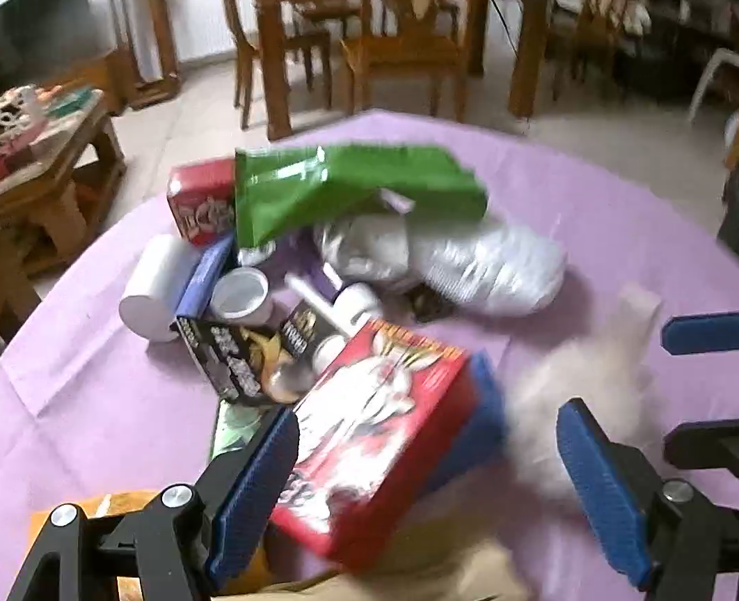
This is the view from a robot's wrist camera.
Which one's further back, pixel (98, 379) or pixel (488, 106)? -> pixel (488, 106)
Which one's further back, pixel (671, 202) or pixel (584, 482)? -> pixel (671, 202)
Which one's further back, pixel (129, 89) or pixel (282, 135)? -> pixel (129, 89)
